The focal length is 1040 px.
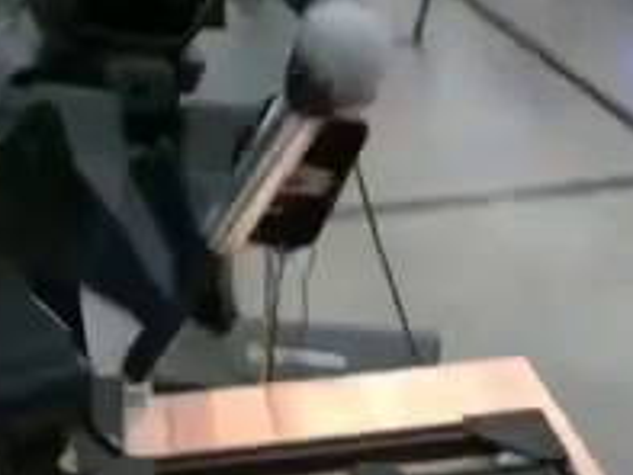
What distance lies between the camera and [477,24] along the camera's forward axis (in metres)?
4.951

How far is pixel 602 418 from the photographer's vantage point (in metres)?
2.305

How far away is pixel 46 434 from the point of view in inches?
25.94

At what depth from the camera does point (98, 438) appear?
2.252 ft

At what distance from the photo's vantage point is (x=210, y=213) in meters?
0.311

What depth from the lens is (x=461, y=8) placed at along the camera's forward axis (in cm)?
518.2

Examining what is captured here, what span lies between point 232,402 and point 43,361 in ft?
0.845

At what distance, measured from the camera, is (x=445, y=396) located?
872 millimetres

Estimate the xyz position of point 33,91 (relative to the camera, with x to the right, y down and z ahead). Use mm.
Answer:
(-84, -43, 305)

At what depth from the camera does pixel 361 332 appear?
7.031 feet

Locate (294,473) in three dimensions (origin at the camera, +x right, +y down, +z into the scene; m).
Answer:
(-0.018, 0.177, 0.776)

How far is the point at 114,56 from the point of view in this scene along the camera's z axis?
33.6 centimetres

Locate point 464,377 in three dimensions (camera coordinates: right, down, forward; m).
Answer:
(0.121, 0.119, 0.897)

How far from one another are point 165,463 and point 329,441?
12.7cm
